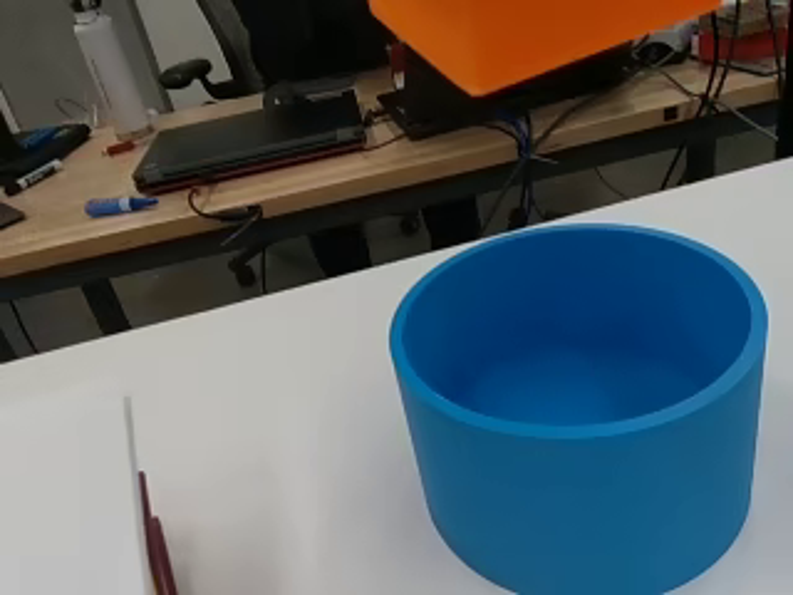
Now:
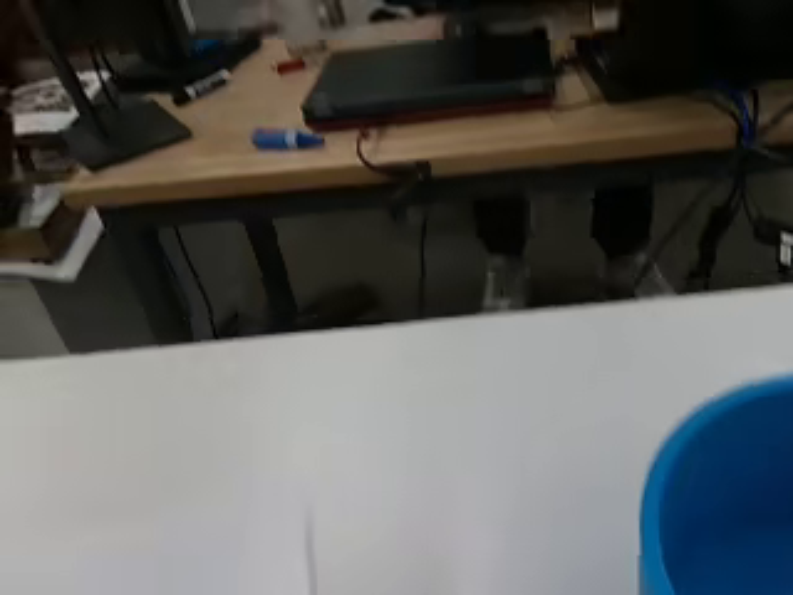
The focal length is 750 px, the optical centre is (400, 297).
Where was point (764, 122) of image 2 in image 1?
[538, 137]
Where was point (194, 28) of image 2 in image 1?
[18, 132]
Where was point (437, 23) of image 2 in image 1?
[258, 98]
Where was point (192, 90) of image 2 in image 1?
[23, 181]
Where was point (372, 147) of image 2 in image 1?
[205, 200]
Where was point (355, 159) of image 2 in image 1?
[189, 212]
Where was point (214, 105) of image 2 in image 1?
[47, 190]
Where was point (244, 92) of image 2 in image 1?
[76, 176]
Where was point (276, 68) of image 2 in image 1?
[107, 152]
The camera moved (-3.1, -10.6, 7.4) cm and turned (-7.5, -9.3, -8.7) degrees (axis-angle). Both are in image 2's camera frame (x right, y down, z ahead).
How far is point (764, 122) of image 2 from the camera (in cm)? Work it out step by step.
Match in image 1: (538, 137)
Lens distortion: small
Without the rotation = (538, 137) rotated by (7.5, 9.3, 8.7) degrees = (709, 55)
Shift in y = 55 - 122 = -67 px
Pixels from centre = 55 - 297 = -242 px
Depth = (focal length * move down - pixels from centre * move ahead) / shift = (750 * (-10.6) - (-242) * 7.4) / (-67) = (-7950 - (-1790.8)) / (-67) = -6159.2 / (-67) = 91.9 cm
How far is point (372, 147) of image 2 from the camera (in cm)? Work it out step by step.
Match in image 1: (205, 200)
Lens distortion: small
Without the rotation = (205, 200) rotated by (7.5, 9.3, 8.7) degrees = (351, 83)
Shift in y = 83 - 147 = -64 px
Pixels from centre = 83 - 297 = -214 px
Depth = (focal length * move down - pixels from centre * move ahead) / shift = (750 * (-10.6) - (-214) * 7.4) / (-64) = (-7950 - (-1583.6)) / (-64) = -6366.4 / (-64) = 99.5 cm
